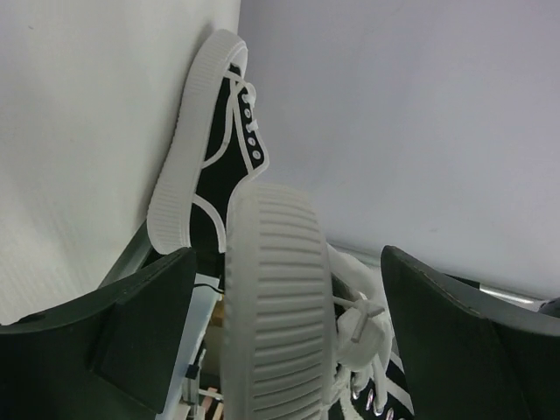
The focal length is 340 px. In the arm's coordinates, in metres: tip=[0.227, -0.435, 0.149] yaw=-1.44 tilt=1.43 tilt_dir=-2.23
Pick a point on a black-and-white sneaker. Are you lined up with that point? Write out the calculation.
Black-and-white sneaker: pixel (216, 153)
Going straight down, the gripper lands: left of the picture
Offset right in the picture ≈ 0.044 m
Offset up in the picture ≈ -0.186 m
Picture right, in the arm's axes = (cos(yaw), sin(yaw)) = (cos(-1.44), sin(-1.44)) = (0.130, -0.991)
Picture up, in the arm's axes = (-sin(yaw), cos(yaw)) = (0.991, 0.130)
Move = offset right × picture right + offset up × picture up = 0.044 × (0.130, -0.991) + (-0.186) × (0.991, 0.130) = (-0.179, -0.068) m
New position = tip + move = (0.227, -0.435) + (-0.179, -0.068) = (0.048, -0.503) m
Length of the move = √((-0.179)² + (-0.068)²) = 0.191 m
Lined up (within 0.02 m)? 0.191 ≥ 0.02, so no
